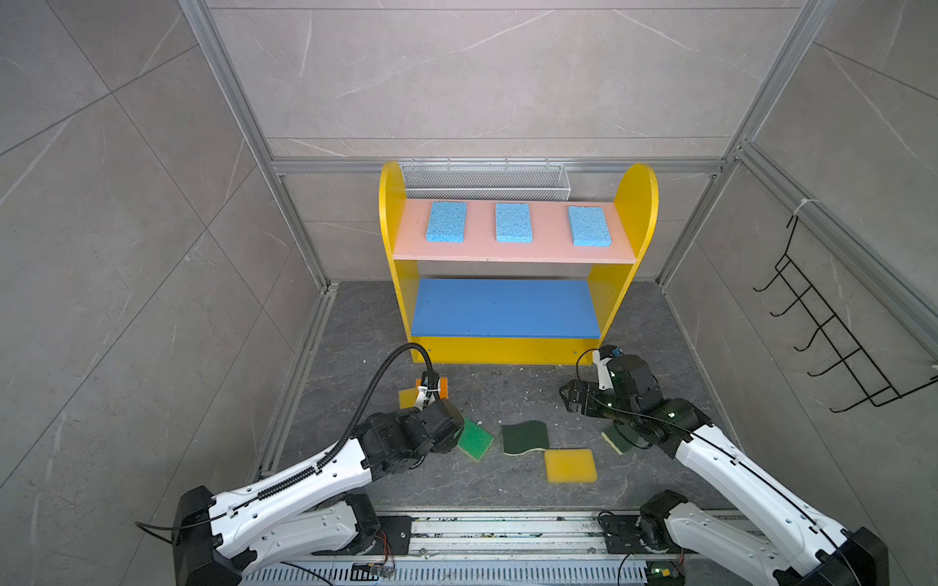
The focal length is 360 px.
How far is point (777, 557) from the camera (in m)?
0.483
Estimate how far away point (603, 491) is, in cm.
81.1
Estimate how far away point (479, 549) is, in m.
0.742
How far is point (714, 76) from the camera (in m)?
0.790
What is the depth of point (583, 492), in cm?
80.9
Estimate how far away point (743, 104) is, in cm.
83.3
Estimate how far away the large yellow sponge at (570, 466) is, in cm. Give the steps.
Actual size ≈ 12.0 cm
Edges: (544, 466), (596, 466)
Size in pixels = 596 − 544 = 52 px
Distance from the camera = focal length × actual size / size in pixels = 360 × 12.0 / 52 = 83.1 cm
